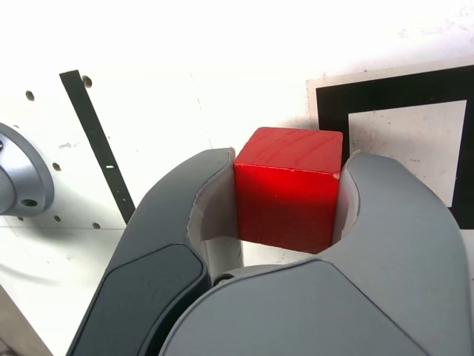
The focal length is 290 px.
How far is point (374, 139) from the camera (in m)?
0.182
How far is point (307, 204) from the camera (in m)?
0.106
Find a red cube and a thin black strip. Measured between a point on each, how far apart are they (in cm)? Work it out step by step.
Red cube: pixel (286, 168), depth ≈ 10.3 cm
Thin black strip: pixel (71, 79), depth ≈ 22.4 cm
Difference in the image plane ≈ 16.4 cm
Depth difference = 22.4 − 10.3 = 12.1 cm
Total distance = √(difference in the image plane² + depth difference²) = √(16.4² + 12.1²) = 20.4 cm
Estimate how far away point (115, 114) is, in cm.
22.8
